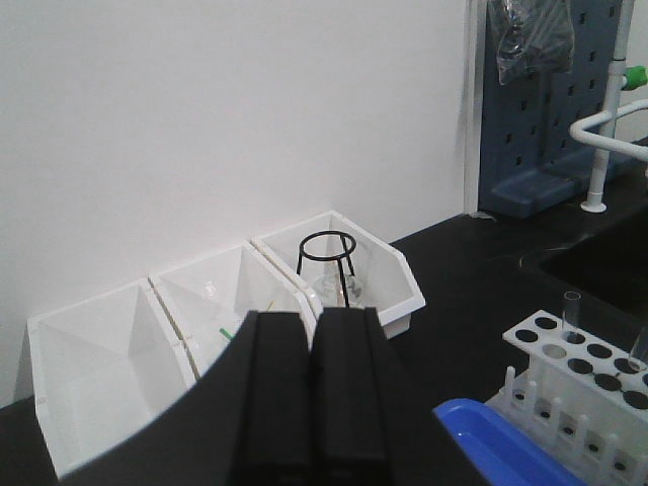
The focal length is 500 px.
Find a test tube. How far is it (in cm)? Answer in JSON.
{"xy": [572, 298], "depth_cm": 53.6}
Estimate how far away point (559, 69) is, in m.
0.89
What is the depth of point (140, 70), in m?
0.63
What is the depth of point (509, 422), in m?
0.53
